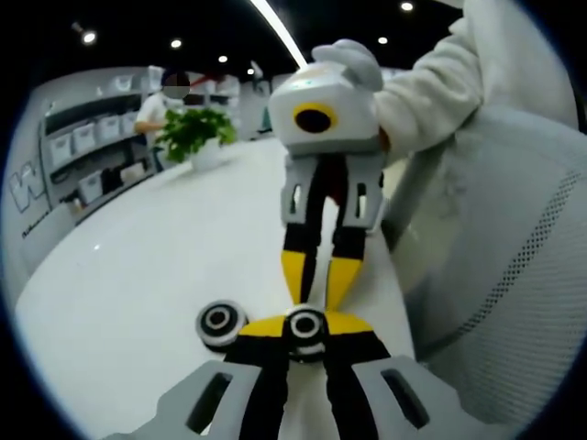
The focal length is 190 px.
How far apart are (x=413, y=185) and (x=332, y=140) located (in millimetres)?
157

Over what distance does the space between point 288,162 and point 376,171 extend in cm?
7.5

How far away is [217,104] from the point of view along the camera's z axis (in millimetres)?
3136

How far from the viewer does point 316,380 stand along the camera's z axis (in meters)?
0.098

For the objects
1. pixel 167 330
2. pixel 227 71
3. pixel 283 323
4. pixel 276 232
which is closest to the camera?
pixel 283 323

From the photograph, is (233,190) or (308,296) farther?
(233,190)

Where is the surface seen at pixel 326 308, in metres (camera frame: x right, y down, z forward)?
(0.020, 0.061, 0.133)

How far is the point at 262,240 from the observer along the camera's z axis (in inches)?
9.77

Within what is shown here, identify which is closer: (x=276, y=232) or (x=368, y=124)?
(x=368, y=124)

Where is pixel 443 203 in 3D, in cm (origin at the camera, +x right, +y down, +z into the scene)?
(15.9, -2.4, 17.3)

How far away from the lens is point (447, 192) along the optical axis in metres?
0.170

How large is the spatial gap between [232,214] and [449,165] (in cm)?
33.5

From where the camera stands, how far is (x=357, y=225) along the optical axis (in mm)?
131

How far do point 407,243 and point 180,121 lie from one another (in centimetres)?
84.9

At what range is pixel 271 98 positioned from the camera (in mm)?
105

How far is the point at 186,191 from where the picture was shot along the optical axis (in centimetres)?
50.8

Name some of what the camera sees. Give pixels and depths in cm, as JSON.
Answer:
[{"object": "table before wall shelves", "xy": [138, 238], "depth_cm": 28.5}, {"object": "potted plant", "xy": [193, 133], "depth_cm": 61.8}]

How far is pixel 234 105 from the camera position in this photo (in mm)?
3644
